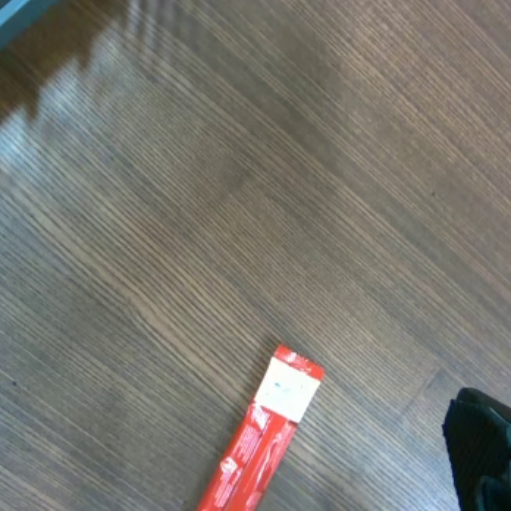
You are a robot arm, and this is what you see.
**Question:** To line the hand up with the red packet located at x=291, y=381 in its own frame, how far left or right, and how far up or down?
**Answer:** right by 4.3 centimetres, then down by 10.4 centimetres

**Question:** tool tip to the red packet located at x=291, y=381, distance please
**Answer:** around 16.9 centimetres

